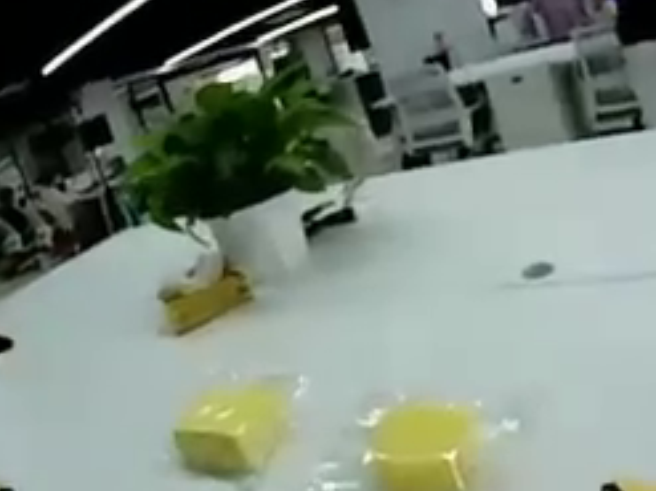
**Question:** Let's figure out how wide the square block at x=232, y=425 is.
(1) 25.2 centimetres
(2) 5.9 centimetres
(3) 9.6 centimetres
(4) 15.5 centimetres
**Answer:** 3

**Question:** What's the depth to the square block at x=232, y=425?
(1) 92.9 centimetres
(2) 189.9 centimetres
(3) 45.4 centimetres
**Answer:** 3

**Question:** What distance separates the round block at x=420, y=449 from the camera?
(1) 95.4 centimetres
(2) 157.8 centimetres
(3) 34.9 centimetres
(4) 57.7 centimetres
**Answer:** 3

